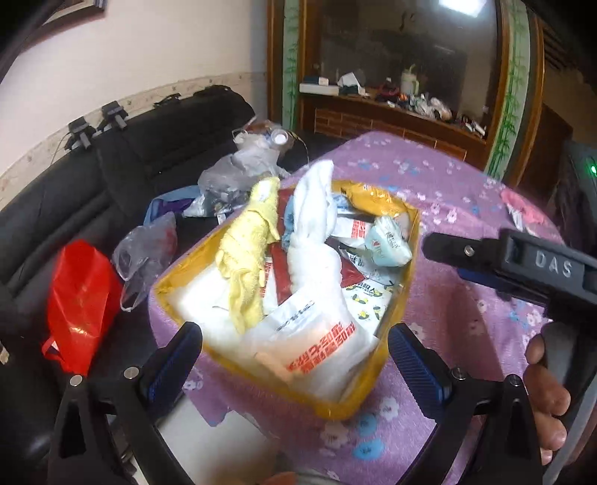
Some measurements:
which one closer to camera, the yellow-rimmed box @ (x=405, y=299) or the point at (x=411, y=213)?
The yellow-rimmed box @ (x=405, y=299)
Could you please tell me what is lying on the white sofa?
The sofa is black; bags are on it.
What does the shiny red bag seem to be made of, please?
Plastic.
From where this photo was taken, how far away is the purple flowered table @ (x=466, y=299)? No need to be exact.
231 millimeters
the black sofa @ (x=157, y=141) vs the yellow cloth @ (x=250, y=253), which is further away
The black sofa
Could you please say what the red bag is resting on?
The black sofa.
